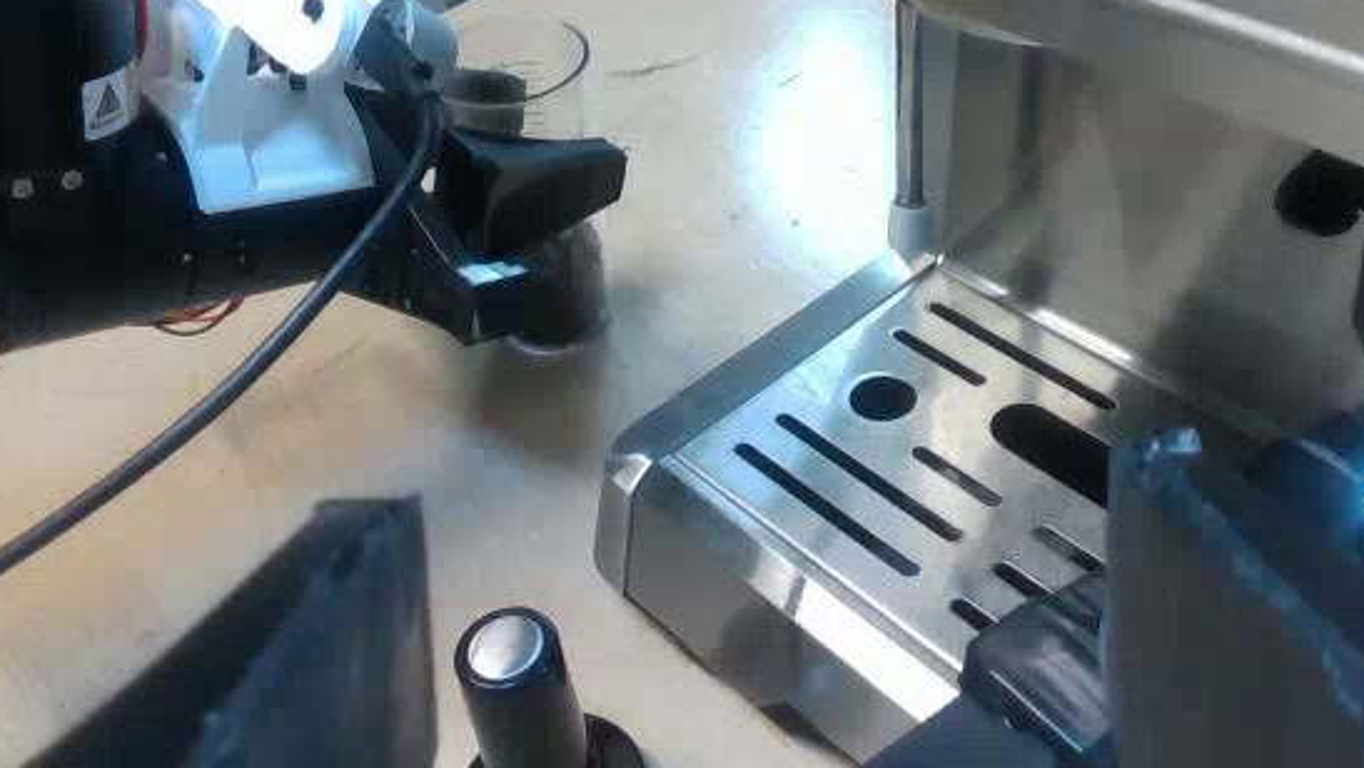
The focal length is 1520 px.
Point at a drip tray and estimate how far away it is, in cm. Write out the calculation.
Position in the image: (859, 494)
Edge pixels: (691, 653), (1052, 335)
Span in the image = √((1052 - 691)² + (653 - 335)²) = 481 px
Physical span ≈ 13.5 cm
Distance = focal length · physical span / span in the image = 1520 · 13.5 / 481 = 42.7 cm
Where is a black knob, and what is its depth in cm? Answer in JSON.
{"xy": [549, 756], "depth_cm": 36.6}
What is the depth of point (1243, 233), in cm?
37.5
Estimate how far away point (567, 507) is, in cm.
48.2
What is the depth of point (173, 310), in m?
0.42
